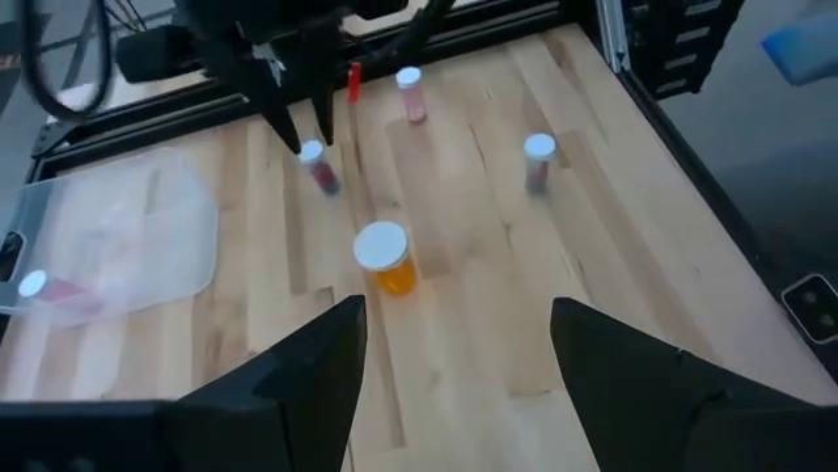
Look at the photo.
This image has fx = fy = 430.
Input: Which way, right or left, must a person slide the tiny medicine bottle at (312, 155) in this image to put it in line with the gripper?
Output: Right
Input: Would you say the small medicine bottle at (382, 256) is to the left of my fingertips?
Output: Yes
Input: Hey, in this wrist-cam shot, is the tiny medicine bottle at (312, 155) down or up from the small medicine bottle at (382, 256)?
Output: Up
